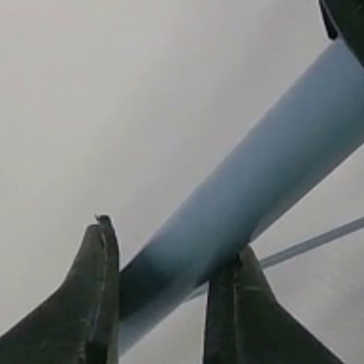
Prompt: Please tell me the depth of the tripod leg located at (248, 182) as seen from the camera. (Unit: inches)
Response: 4.4 in.

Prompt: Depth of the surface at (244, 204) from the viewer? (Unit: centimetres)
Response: 11.6 cm.

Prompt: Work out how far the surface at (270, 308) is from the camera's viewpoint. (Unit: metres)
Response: 0.102 m.

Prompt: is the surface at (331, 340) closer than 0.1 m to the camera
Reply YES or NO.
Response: NO.

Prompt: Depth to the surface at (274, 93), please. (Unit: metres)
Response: 0.323 m.

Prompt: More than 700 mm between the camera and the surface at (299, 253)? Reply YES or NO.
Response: NO.

